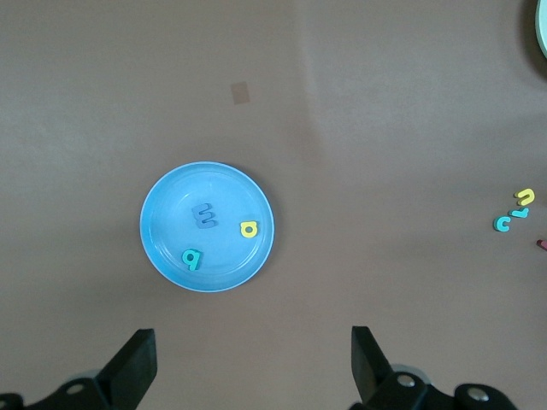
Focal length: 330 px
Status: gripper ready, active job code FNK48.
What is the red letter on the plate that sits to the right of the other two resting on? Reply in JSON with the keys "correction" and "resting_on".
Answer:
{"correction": "The rightmost letter on the plate is yellow, not red.", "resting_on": "blue plate"}
Where along the depth axis is the point at [491, 87], counting from the camera? Tell me briefly.
Answer:
Roughly 496 mm.
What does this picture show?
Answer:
A round blue plate holding three letter-shaped pieces sits on a plain greyish-brown surface, with more small colourful pieces to the right and black gripper parts at the bottom edge.
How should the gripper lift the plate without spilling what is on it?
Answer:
Grip the rim, keep it level
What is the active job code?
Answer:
The active job code is FNK48.
